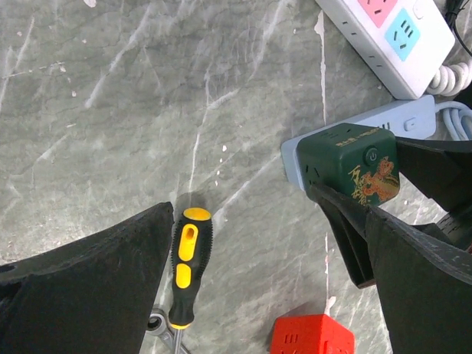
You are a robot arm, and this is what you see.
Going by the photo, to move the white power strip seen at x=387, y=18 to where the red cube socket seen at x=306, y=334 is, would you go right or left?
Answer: left
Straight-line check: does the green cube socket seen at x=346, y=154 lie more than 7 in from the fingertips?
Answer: Nope
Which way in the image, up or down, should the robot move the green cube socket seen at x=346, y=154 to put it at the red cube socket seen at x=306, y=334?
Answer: down
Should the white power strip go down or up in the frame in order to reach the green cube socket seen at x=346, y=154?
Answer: down
